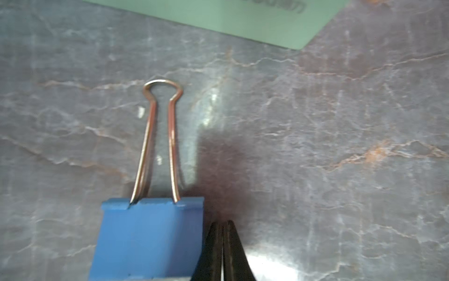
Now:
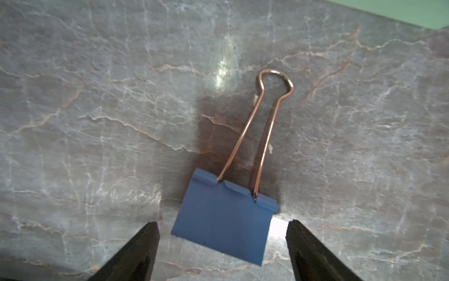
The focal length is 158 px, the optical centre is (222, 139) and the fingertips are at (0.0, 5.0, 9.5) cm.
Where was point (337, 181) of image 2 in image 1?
[233, 192]
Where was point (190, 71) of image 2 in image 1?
[75, 86]
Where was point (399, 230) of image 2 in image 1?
[309, 246]
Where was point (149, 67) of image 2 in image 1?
[34, 82]
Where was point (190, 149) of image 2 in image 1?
[73, 163]
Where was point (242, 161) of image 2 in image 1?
[130, 173]
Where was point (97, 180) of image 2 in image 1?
out of view
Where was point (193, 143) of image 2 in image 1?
[77, 156]
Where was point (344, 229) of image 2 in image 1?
[249, 248]
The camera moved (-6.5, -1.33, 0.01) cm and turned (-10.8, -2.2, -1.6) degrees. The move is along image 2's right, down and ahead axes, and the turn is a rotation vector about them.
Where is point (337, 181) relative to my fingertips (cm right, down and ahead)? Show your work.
In image 1: (233, 192)
Lens distortion: small
With the camera's turn undone = (233, 192) rotated by (10.8, 2.2, 1.6) degrees = (237, 161)
Parallax in x = 237 − 337 = -100 px
Pixels from centre = 237 − 222 = 15 px
Depth = (focal length × move right − pixels from centre × move ahead) ÷ parallax = (158 × (-6.5) − 15 × 0.01) ÷ (-100) = (-1027 − 0.15) ÷ (-100) = -1027.15 ÷ (-100) = 10.3 cm
Right of the camera = (x − centre x) × depth ÷ focal length = (337 − 222) × 10.3 ÷ 158 = 7.5 cm
Down from the camera = (y − centre y) × depth ÷ focal length = (181 − 139) × 10.3 ÷ 158 = 2.7 cm
From the fingertips = (right, down, depth) − fingertips = (7.5, 2.7, 10.3) − (0.0, 5.0, 9.5) = (7.5, -2.3, 0.8) cm
Between the fingers? no
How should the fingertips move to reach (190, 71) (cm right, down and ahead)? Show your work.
In image 1: (75, 86)
Lens distortion: small
With the camera's turn undone = (75, 86) rotated by (10.8, 2.2, 1.6) degrees = (76, 48)
Parallax in x = 76 − 190 = -114 px
Pixels from centre = 76 − 222 = -146 px
Depth = (focal length × move right − pixels from centre × move ahead) ÷ parallax = (158 × (-6.5) − (-146) × 0.01) ÷ (-114) = (-1027 − (-1.46)) ÷ (-114) = -1025.54 ÷ (-114) = 9.0 cm
Right of the camera ≈ -1.8 cm
Down from the camera ≈ -3.6 cm
From the fingertips = (right, down, depth) − fingertips = (-1.8, -3.6, 9.0) − (0.0, 5.0, 9.5) = (-1.8, -8.6, -0.5) cm
Between the fingers? no
